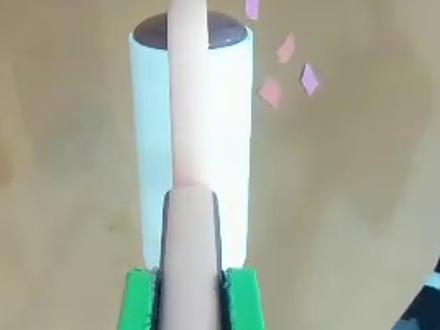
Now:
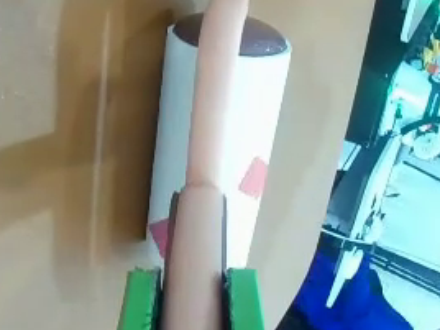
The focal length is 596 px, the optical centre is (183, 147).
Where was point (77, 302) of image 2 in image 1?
[295, 113]
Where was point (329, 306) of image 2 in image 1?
out of view
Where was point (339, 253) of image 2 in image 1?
out of view
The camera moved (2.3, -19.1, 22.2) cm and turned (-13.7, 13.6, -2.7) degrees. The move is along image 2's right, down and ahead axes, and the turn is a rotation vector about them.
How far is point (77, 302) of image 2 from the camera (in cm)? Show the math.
Same point in image 1: (295, 113)
Lens distortion: too large to triangulate
Estimated depth ≈ 21.8 cm
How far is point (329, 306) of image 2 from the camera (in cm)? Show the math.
Same point in image 1: out of view, so can't triangulate
Estimated depth ≈ 207.0 cm
